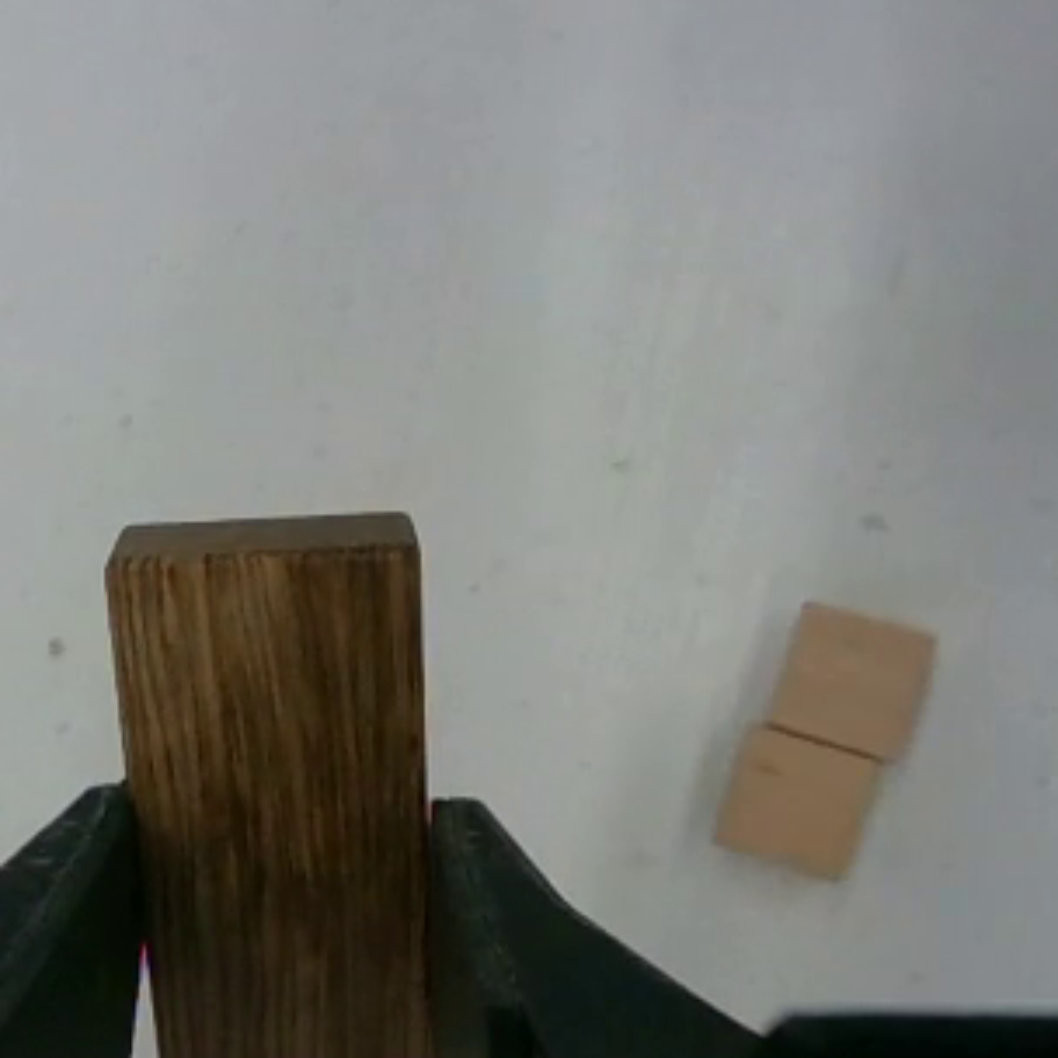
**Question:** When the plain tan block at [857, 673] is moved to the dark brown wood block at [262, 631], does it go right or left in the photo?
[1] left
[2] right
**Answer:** 1

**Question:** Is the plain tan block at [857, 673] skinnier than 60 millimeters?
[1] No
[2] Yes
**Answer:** 2

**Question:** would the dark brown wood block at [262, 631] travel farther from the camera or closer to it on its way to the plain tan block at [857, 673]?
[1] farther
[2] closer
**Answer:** 1

